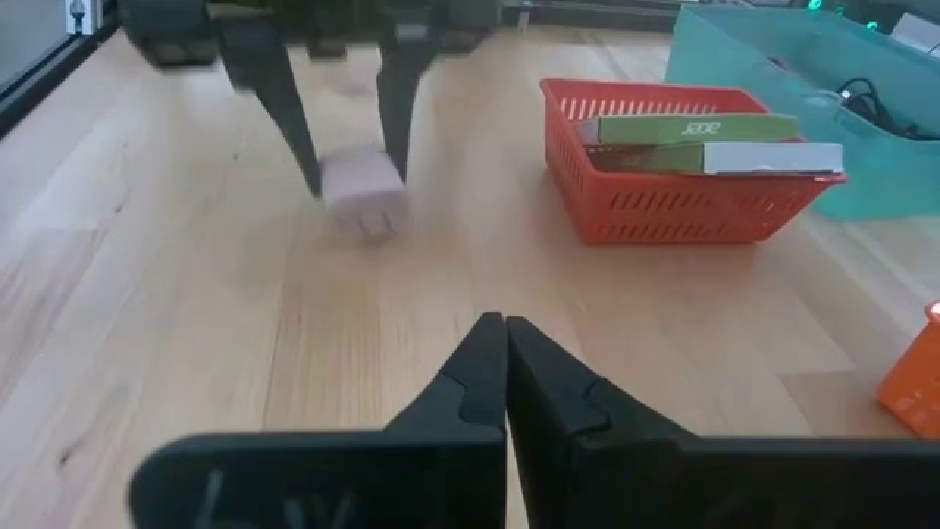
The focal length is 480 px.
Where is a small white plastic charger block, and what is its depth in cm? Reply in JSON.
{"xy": [362, 191], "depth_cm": 24.6}
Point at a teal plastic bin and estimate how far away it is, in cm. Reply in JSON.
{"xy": [823, 102], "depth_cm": 32.1}
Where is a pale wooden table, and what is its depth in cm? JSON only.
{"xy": [175, 265], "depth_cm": 23.4}
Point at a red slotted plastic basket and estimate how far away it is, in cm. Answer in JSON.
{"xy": [679, 202], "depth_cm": 25.4}
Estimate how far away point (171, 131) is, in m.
0.318
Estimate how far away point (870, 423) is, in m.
0.213
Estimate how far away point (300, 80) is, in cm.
39.2
